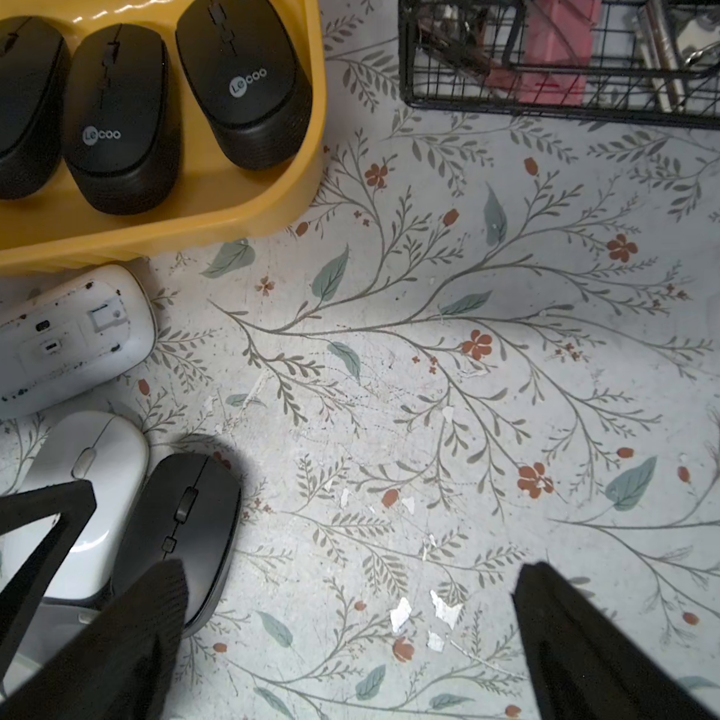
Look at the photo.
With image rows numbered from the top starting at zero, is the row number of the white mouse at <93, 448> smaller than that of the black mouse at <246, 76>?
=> no
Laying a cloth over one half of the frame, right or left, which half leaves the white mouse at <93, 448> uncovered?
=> right
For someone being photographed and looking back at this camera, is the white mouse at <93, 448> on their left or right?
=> right
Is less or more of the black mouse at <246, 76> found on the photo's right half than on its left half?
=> less
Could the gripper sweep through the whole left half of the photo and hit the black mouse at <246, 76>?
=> yes
